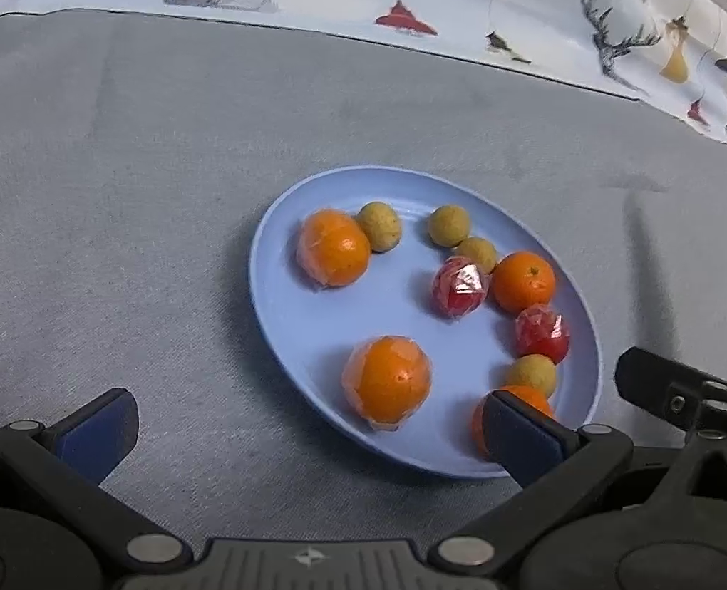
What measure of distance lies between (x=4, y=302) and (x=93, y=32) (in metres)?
0.289

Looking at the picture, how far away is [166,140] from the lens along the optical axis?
0.314 meters

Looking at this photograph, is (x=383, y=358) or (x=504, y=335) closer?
(x=383, y=358)

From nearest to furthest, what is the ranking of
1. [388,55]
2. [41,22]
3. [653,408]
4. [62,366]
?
[653,408] < [62,366] < [41,22] < [388,55]

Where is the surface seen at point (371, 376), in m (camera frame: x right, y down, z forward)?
(0.004, 0.033, 0.216)

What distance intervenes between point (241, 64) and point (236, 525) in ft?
1.168

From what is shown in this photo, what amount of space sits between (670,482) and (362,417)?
166mm

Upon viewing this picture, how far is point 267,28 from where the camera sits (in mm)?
461

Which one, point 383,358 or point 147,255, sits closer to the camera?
point 383,358

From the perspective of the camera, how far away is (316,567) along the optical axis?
0.059 metres

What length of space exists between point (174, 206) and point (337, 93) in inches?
7.83

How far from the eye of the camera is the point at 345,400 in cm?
23.4

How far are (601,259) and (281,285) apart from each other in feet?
0.856

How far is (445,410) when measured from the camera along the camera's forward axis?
25.4 centimetres

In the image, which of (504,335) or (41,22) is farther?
(41,22)

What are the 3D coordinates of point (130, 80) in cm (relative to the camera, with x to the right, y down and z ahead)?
(-16.9, -15.7, 34.1)

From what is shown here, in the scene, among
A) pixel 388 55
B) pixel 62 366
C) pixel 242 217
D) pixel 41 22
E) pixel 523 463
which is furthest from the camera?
pixel 388 55

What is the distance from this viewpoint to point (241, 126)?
1.139 ft

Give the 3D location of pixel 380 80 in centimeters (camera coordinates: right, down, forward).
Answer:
(1.8, -19.4, 45.6)

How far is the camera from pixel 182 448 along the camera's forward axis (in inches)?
7.85

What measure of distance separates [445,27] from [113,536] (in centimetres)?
65.7

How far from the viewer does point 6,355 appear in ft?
0.623

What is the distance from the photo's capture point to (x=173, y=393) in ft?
0.698
